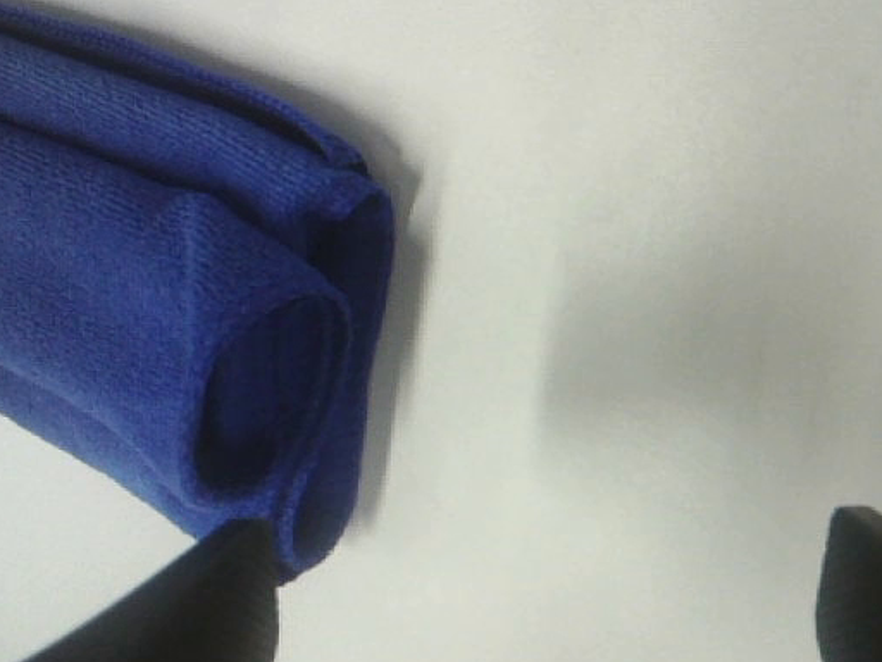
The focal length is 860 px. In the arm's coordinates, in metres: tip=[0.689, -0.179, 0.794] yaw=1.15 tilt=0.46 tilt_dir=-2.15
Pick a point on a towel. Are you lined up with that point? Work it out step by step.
Towel: pixel (190, 240)
Where the gripper would land: (652, 450)
Error right in the image ≈ -0.075 m
Error up in the image ≈ 0.039 m
Image right, in the arm's axes = (cos(yaw), sin(yaw)) = (cos(1.15), sin(1.15)) = (0.408, 0.913)
Image up, in the arm's axes = (-sin(yaw), cos(yaw)) = (-0.913, 0.408)
Move = error right · image right + error up · image up = -0.075 · (0.408, 0.913) + 0.039 · (-0.913, 0.408) = (-0.066, -0.053) m
Target = tip + move = (0.689, -0.179) + (-0.066, -0.053) = (0.623, -0.232) m
Distance to move = √((-0.066)² + (-0.053)²) = 0.085 m
Lined up (within 0.02 m)? 0.085 ≥ 0.02, so no
